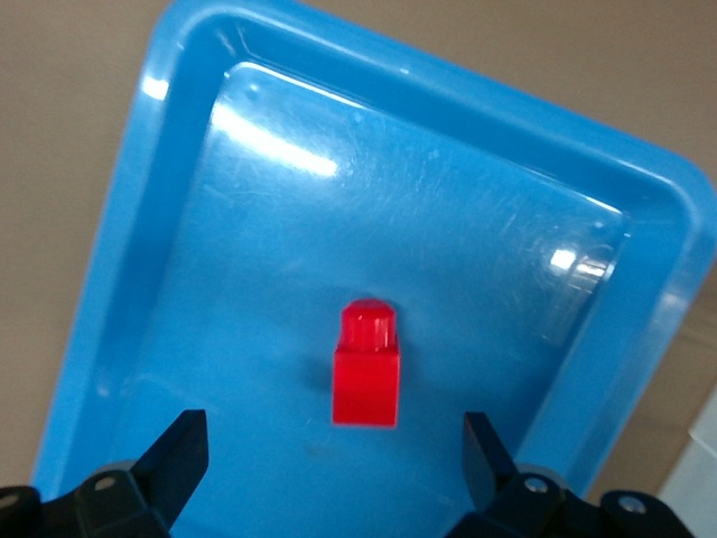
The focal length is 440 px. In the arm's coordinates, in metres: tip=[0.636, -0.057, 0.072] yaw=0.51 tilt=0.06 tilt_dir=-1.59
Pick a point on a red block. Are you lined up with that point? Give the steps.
Red block: pixel (366, 363)
Going straight down, the gripper lands at: (342, 393)
Offset right in the image ~ 0.011 m
Offset up in the image ~ 0.014 m
Image right, in the arm's axes = (cos(yaw), sin(yaw)) = (cos(0.51), sin(0.51)) = (0.873, 0.488)
Image up, in the arm's axes = (-sin(yaw), cos(yaw)) = (-0.488, 0.873)
Move = offset right * image right + offset up * image up = 0.011 * (0.873, 0.488) + 0.014 * (-0.488, 0.873) = (0.003, 0.018) m
Goal = tip + move = (0.636, -0.057) + (0.003, 0.018) = (0.639, -0.039) m
Distance to move = sqrt(0.003**2 + 0.018**2) = 0.018 m
Lined up (within 0.02 m)? 0.018 < 0.02, so yes
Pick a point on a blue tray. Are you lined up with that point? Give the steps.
Blue tray: pixel (158, 224)
Going straight down, the gripper lands at: (342, 393)
Offset right in the image ~ -0.090 m
Offset up in the image ~ 0.080 m
Image right, in the arm's axes = (cos(yaw), sin(yaw)) = (cos(0.51), sin(0.51)) = (0.873, 0.488)
Image up, in the arm's axes = (-sin(yaw), cos(yaw)) = (-0.488, 0.873)
Move = offset right * image right + offset up * image up = -0.090 * (0.873, 0.488) + 0.080 * (-0.488, 0.873) = (-0.118, 0.026) m
Goal = tip + move = (0.636, -0.057) + (-0.118, 0.026) = (0.518, -0.031) m
Distance to move = sqrt((-0.118)**2 + 0.026**2) = 0.121 m
Lined up (within 0.02 m)? 0.121 >= 0.02, so no
